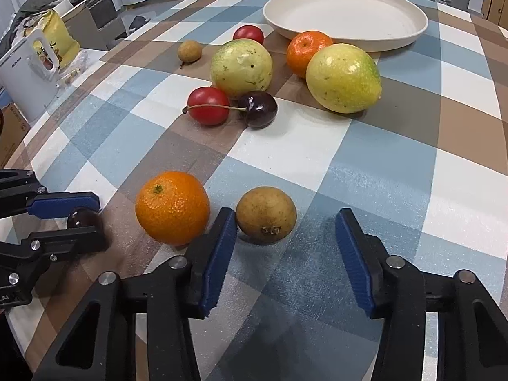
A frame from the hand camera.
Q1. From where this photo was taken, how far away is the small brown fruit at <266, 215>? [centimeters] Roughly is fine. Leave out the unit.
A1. 11

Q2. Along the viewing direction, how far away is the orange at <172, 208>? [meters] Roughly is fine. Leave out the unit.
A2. 0.11

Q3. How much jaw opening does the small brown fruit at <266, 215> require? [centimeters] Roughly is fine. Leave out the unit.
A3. 3

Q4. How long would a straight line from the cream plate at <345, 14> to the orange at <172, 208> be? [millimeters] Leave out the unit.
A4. 305

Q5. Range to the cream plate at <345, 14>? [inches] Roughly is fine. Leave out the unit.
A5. 11

